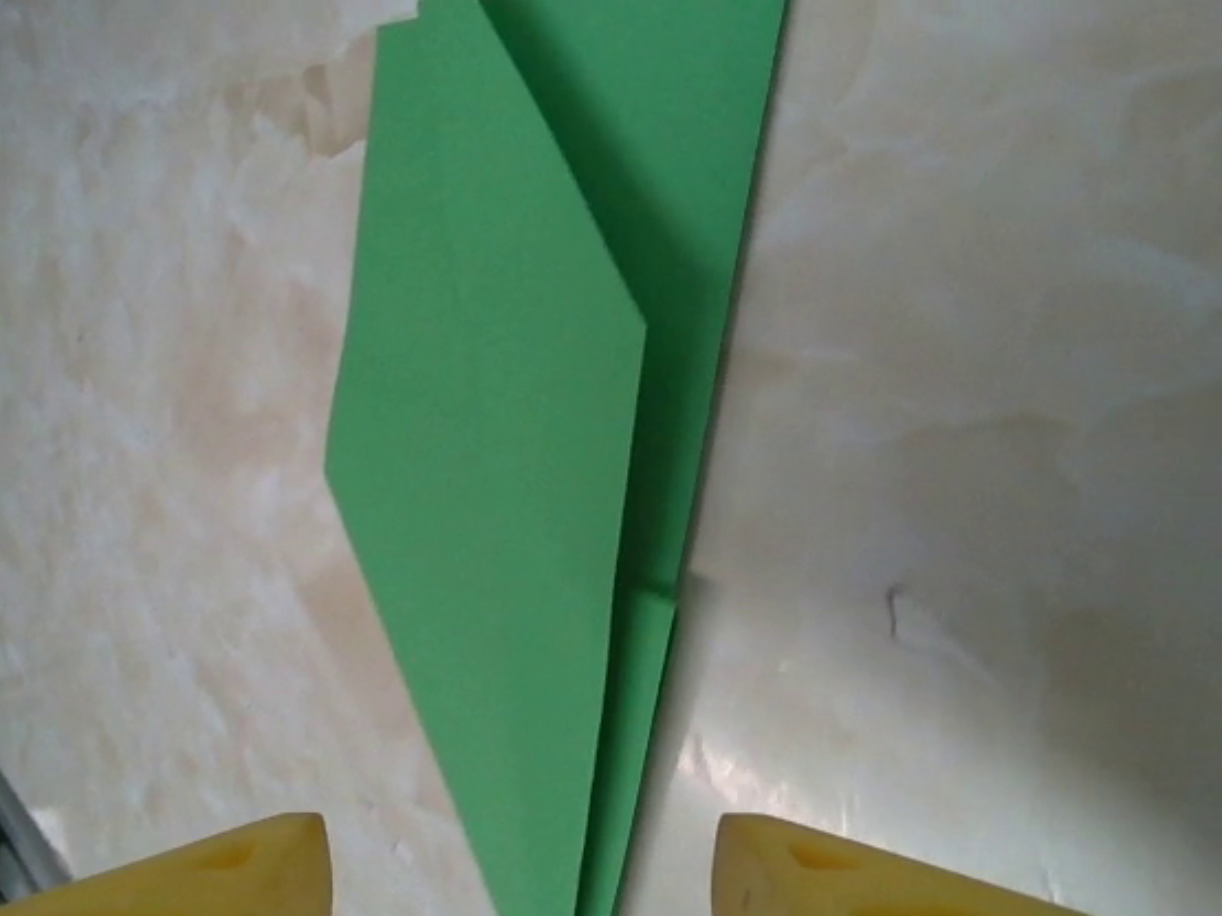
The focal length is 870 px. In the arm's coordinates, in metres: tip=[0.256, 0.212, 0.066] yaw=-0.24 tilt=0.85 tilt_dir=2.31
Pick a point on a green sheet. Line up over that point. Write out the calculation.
Green sheet: at (564, 142)
Going straight down, the gripper lands at: (762, 755)
Offset right in the picture: about -0.035 m
Offset up in the picture: about 0.103 m
Picture right, in the arm's axes = (cos(yaw), sin(yaw)) = (cos(-0.24), sin(-0.24)) = (0.971, -0.238)
Picture up, in the arm's axes = (-sin(yaw), cos(yaw)) = (0.238, 0.971)
Move = offset right * picture right + offset up * picture up = -0.035 * (0.971, -0.238) + 0.103 * (0.238, 0.971) = (-0.009, 0.108) m
Target = tip + move = (0.256, 0.212) + (-0.009, 0.108) = (0.247, 0.320) m
Distance to move = sqrt((-0.009)^2 + 0.108^2) = 0.108 m
Lined up already (within 0.02 m)? 0.108 >= 0.02, so no
